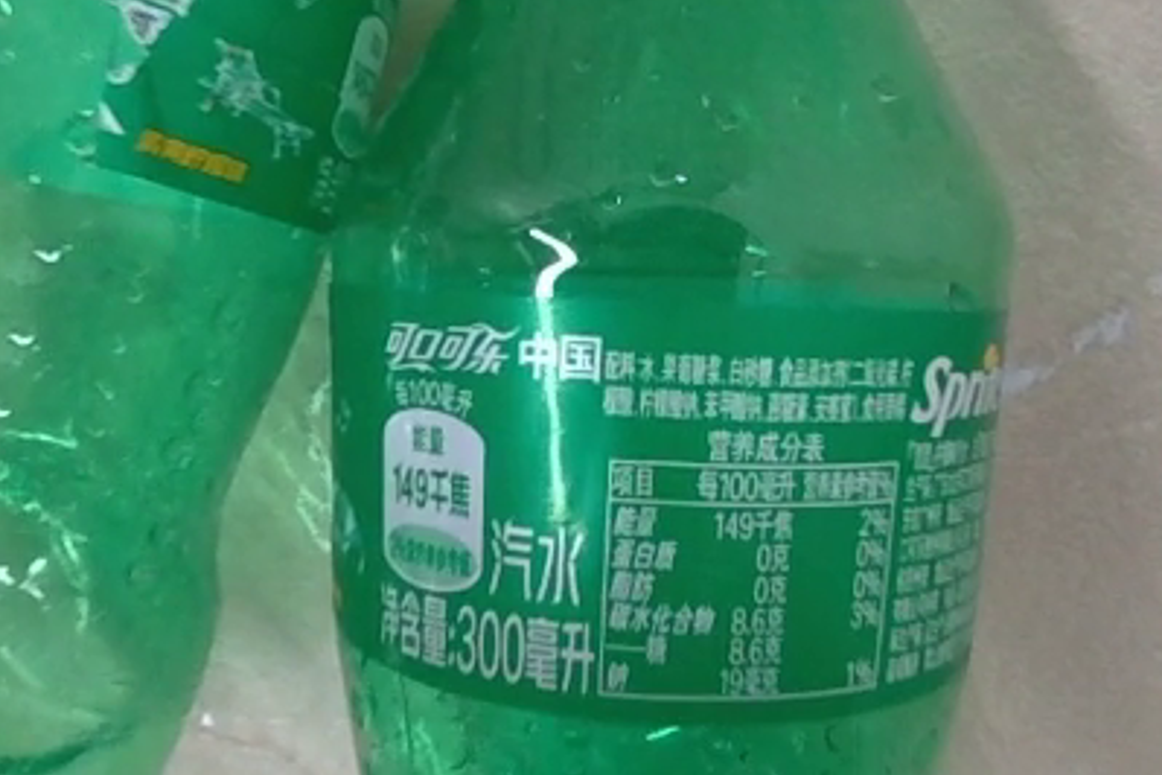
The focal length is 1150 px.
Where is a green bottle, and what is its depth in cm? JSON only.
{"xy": [674, 234], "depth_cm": 8.5}
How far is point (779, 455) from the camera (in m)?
0.083
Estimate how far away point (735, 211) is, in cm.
8.6
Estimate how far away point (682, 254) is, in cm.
8.4
